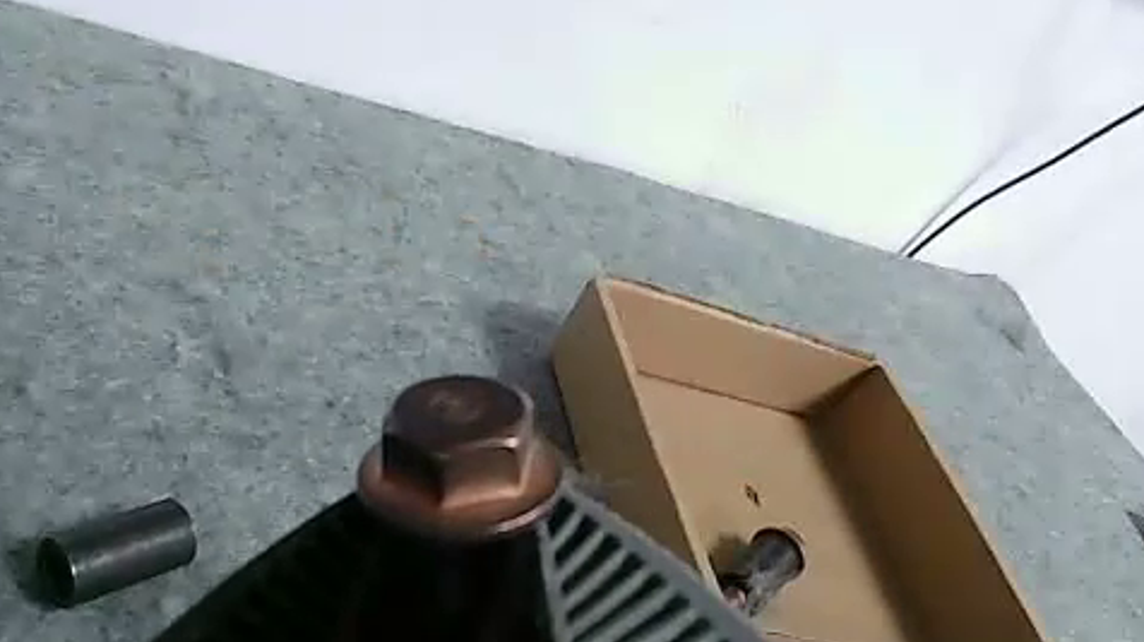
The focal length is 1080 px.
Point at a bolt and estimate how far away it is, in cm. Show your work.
Pixel: (457, 448)
Edge pixels: (386, 420), (546, 504)
Span in pixels = sqrt((546 - 386)^2 + (504 - 420)^2) = 181 px
Physical span: about 1.8 cm
Depth = focal length * physical span / span in pixels = 1080 * 1.8 / 181 = 10.7 cm
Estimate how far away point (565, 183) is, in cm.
54.7
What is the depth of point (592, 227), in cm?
52.6
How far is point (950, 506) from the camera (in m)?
0.42
